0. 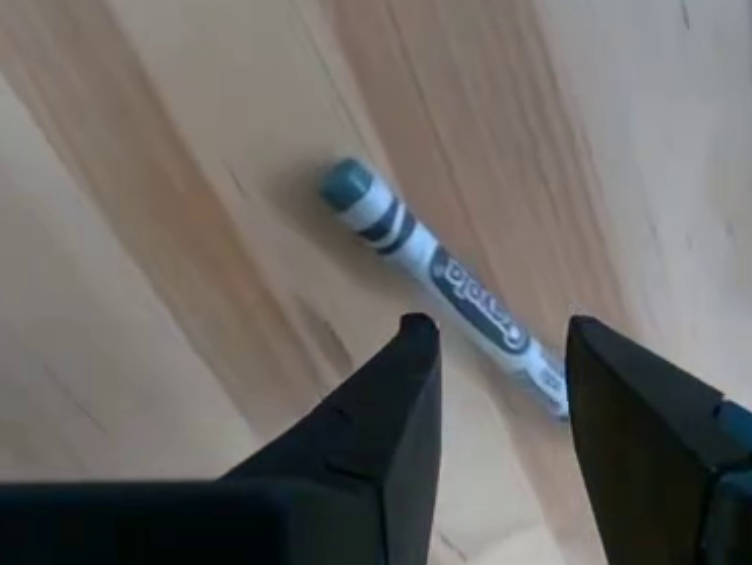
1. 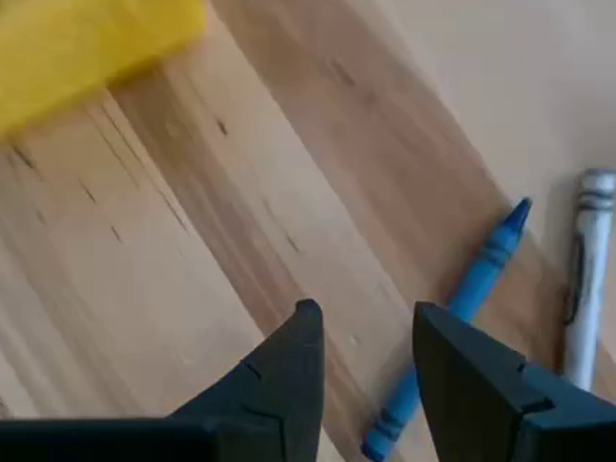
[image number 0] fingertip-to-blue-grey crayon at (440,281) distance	1.8cm
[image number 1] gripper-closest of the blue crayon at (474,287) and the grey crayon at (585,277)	the blue crayon
